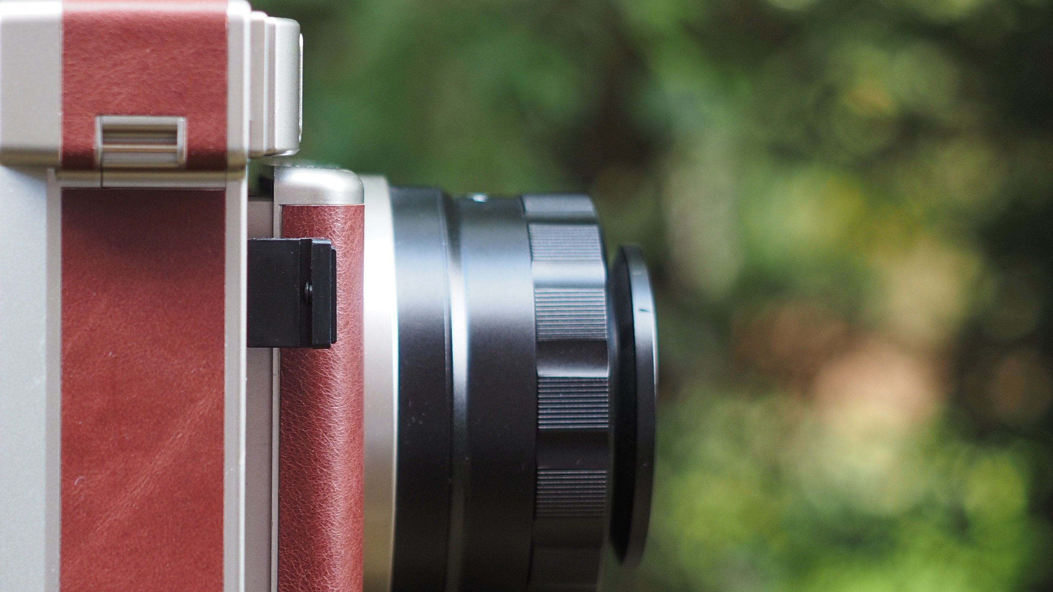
What's the depth to the lens focus ring at [569, 405]? Use cm. Just the number.
=> 29.4
how far away is the camera lens at [502, 403] from the camera in this shot
Use cm. Just the number.
=> 29.6
Find the depth of the instant camera at [266, 384]. Use cm. Just the number.
=> 28.0
What distance is the black plastic clip at [291, 294] from the camera at? Use cm. Just the number.
=> 27.6
